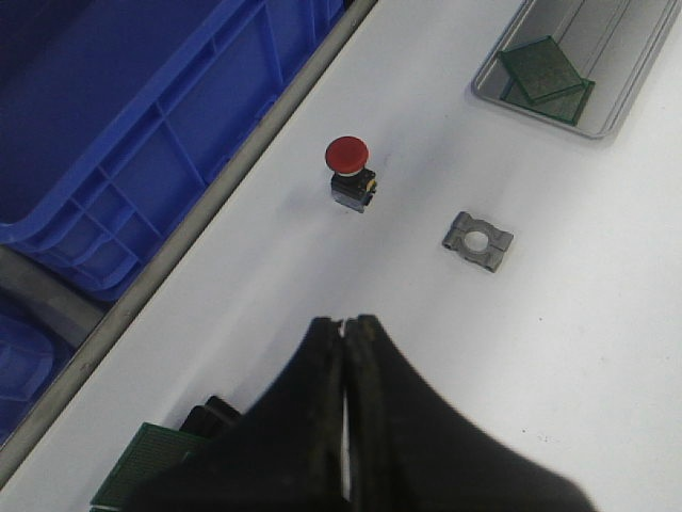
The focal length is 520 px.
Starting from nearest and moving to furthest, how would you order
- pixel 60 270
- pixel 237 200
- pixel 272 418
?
pixel 272 418 < pixel 60 270 < pixel 237 200

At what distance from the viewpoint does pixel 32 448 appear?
46.5 cm

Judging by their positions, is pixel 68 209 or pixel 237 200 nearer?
pixel 68 209

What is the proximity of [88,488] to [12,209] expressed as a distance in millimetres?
272

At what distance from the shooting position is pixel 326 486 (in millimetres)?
67

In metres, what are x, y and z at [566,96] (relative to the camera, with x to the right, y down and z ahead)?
(0.230, -0.139, 0.539)

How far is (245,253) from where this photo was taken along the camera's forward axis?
1.690 feet

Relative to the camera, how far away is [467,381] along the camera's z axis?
0.433m

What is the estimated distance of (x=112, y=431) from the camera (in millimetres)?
457

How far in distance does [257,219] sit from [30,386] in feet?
0.793

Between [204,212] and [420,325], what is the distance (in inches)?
9.40

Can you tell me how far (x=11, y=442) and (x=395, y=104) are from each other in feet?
1.565

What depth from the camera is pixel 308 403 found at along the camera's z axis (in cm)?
8.1

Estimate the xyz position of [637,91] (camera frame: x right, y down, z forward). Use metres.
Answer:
(0.298, -0.142, 0.531)

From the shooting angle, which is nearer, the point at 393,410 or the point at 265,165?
the point at 393,410

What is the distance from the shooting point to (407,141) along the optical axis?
1.796 ft

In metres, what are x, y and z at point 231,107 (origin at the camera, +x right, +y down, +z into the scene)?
(-0.104, -0.118, 0.496)

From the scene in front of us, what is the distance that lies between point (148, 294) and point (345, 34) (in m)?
0.364

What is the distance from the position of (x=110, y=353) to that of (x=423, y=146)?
365 mm

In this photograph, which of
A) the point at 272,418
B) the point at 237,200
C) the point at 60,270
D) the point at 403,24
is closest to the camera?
the point at 272,418

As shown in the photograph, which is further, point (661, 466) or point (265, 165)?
point (265, 165)

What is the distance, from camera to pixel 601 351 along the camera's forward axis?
16.87 inches

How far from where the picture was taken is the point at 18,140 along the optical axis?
0.550 m
